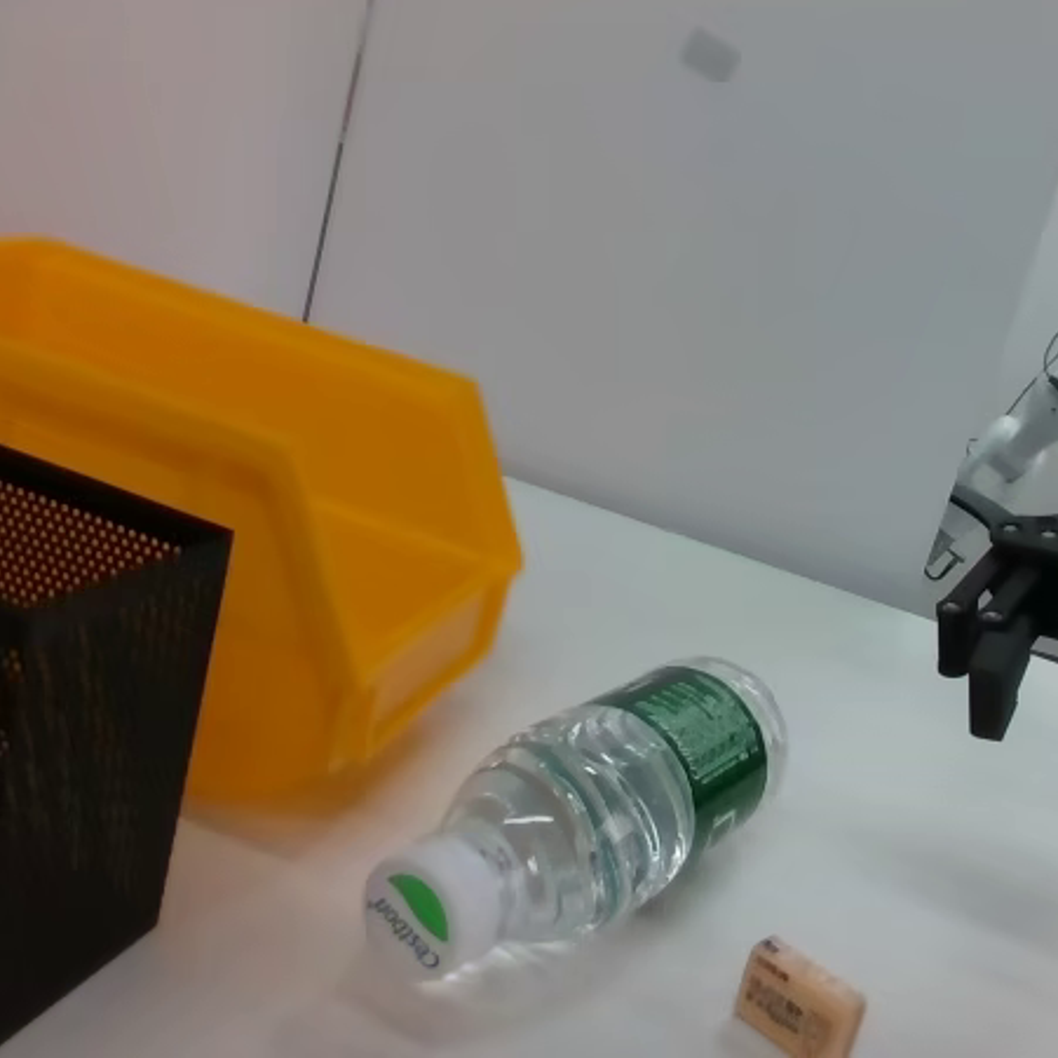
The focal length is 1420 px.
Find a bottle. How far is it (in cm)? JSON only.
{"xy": [599, 833], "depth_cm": 39.7}
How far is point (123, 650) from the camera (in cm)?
30.7
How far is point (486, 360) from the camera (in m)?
0.846
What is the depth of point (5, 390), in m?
0.401
